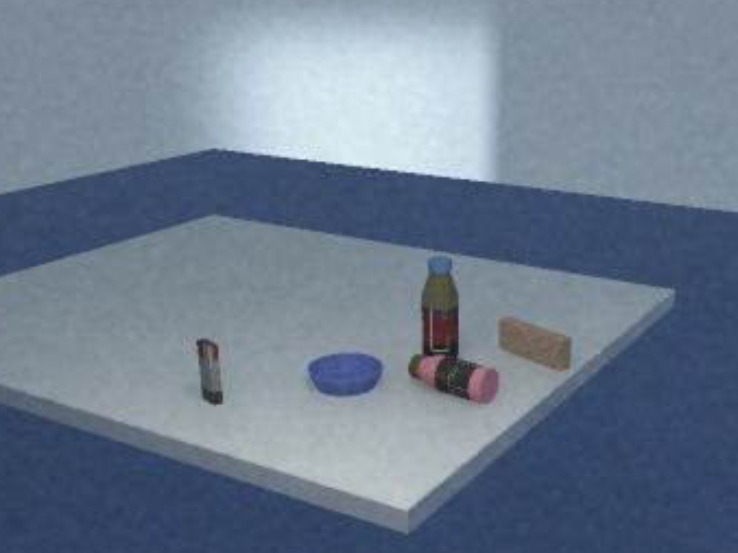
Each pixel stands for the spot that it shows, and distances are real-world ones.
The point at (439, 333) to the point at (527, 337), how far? 0.128 m
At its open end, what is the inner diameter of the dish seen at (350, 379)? 0.088 m
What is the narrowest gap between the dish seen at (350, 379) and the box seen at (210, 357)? 0.106 m
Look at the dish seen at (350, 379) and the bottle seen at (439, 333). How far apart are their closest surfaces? 0.061 m
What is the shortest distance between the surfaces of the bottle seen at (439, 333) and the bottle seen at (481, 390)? 0.020 m
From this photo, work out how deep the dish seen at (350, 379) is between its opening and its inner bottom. 0.021 m
